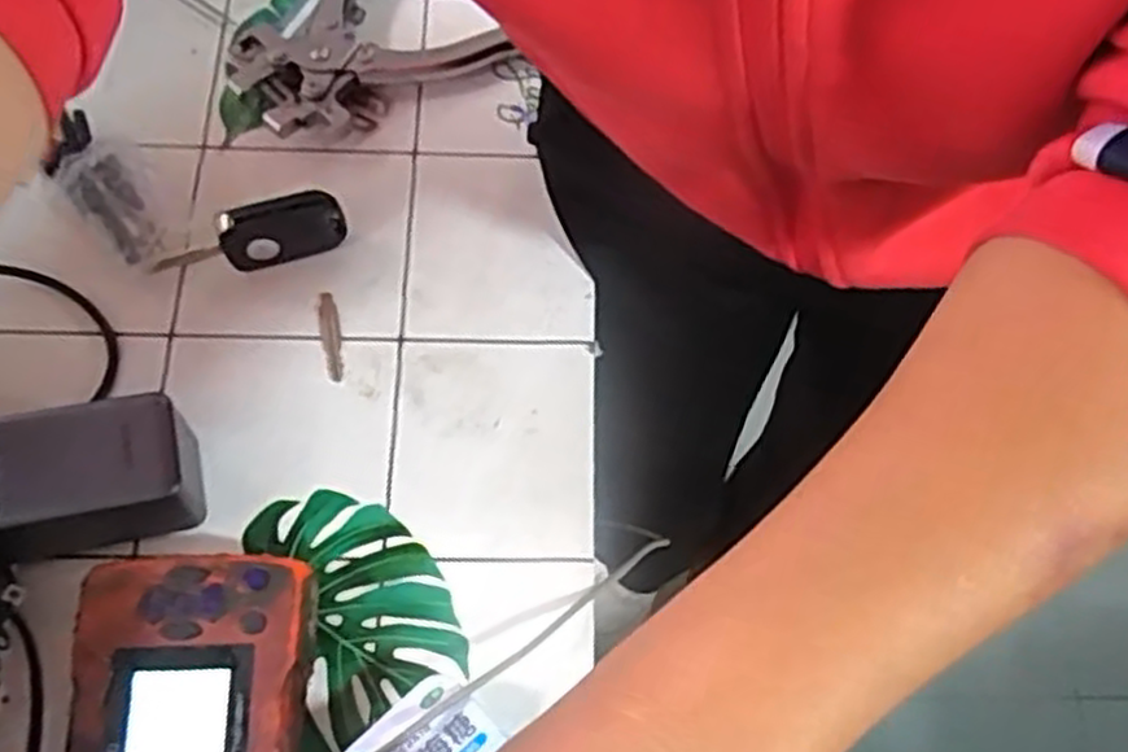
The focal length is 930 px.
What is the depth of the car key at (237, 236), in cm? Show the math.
Edge pixels: (150, 268), (347, 219)
Actual span ~ 10.5 cm
Span in the image = sqrt((347 - 150)**2 + (268 - 219)**2) = 203 px
Depth = focal length * actual span / span in the image = 930 * 10.5 / 203 = 48.1 cm
